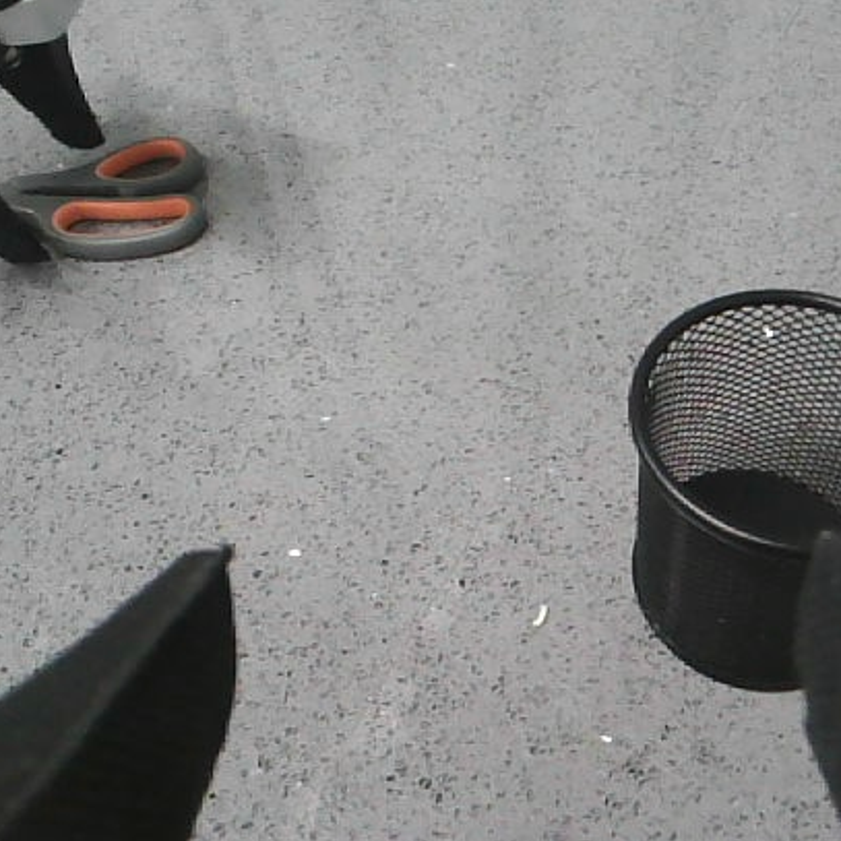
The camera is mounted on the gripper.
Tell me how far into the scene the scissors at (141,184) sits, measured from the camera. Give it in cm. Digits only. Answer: 47.6
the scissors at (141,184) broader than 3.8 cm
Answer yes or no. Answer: Yes
